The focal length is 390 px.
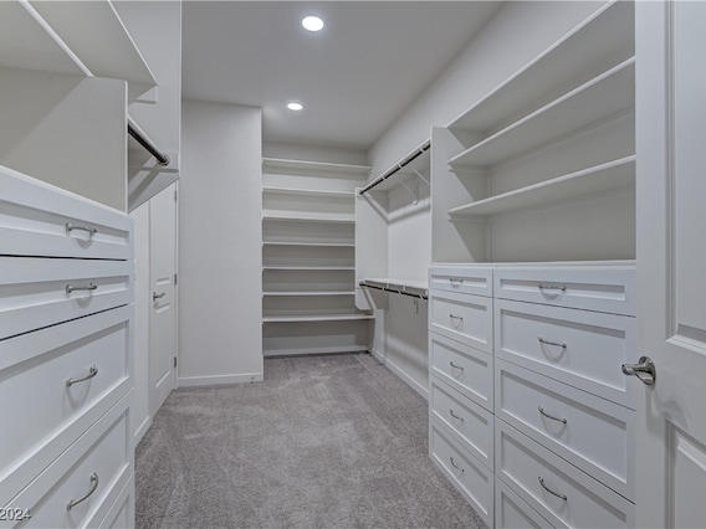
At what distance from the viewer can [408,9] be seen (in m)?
2.30

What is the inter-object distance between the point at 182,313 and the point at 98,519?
266cm

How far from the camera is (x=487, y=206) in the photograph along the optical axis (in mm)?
2065

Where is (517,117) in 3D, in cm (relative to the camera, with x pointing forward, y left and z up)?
(209, -89, 79)

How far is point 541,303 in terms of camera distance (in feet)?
4.60

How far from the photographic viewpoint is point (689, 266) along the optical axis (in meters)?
0.63

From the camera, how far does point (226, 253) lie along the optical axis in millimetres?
3684

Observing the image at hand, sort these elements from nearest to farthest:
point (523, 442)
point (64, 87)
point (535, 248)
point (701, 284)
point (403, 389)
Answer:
point (701, 284)
point (64, 87)
point (523, 442)
point (535, 248)
point (403, 389)

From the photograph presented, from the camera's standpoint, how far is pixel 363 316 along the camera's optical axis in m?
4.66

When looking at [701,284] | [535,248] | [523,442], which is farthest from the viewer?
[535,248]

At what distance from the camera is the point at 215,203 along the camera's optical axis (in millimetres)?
3652

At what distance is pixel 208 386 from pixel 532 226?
3.02 meters

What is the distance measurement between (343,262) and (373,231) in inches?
26.6

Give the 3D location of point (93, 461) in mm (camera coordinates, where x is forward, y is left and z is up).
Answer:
(1038, 683, -520)

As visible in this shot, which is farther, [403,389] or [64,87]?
[403,389]

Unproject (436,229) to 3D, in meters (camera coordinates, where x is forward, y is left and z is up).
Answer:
(2.25, -0.49, 0.20)

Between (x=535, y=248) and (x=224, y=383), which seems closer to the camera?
(x=535, y=248)

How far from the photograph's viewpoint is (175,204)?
11.2 feet

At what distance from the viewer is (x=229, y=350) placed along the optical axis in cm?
367

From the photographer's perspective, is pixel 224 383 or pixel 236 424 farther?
pixel 224 383

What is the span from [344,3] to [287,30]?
0.47m

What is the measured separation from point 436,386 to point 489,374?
0.52 metres

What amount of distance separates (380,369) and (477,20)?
124 inches
